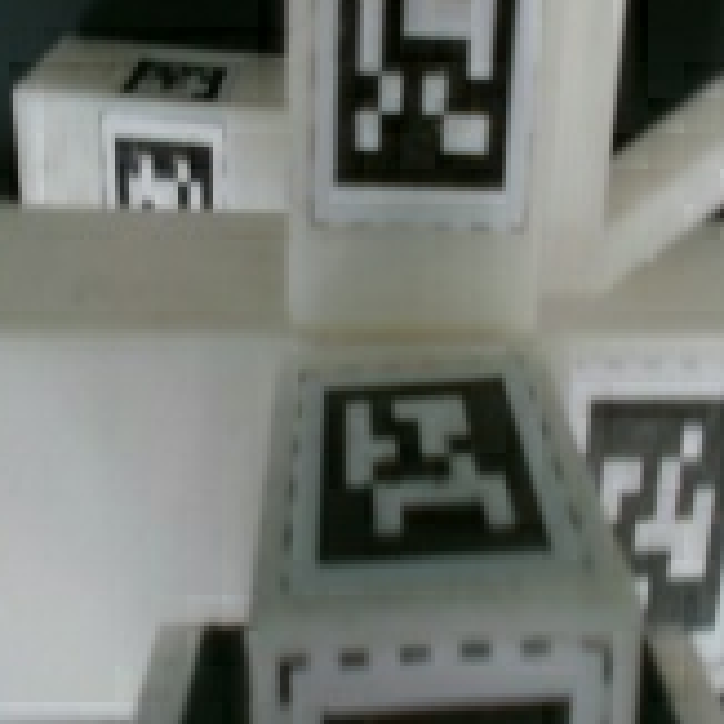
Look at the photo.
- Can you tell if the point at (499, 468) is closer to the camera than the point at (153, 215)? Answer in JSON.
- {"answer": true}
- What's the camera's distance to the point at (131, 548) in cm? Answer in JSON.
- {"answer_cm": 8.9}
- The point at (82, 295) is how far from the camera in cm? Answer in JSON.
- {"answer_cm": 8.9}
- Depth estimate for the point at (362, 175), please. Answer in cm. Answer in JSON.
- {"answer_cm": 8.2}
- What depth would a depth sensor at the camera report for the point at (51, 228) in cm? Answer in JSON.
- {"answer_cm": 10.1}
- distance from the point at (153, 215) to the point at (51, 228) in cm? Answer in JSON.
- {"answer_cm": 1.4}
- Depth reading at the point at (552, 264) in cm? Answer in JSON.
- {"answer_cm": 9.3}
